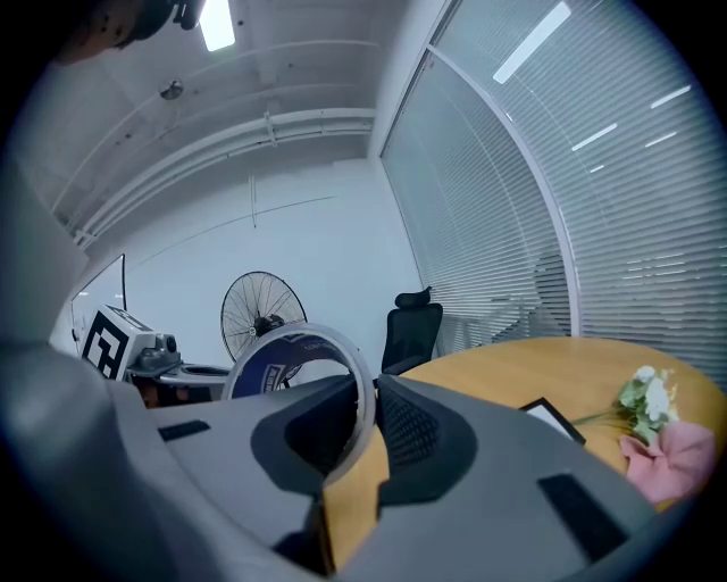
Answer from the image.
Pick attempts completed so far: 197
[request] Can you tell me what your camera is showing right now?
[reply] A gripper holds a roll of tape by a wooden table with flowers and a pink cloth on it, in an office-like room with a fan, a black chair and blinds behind glass.
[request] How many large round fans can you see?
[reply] One fan
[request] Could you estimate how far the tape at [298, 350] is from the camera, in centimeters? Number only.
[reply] 12
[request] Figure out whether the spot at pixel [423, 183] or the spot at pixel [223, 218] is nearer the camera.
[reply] spot at pixel [423, 183]
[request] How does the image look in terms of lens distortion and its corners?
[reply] It has a strong fisheye distortion, with dark corners around a rounded view.
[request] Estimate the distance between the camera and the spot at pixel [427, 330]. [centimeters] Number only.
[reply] 106
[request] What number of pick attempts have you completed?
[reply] 197 pick attempts
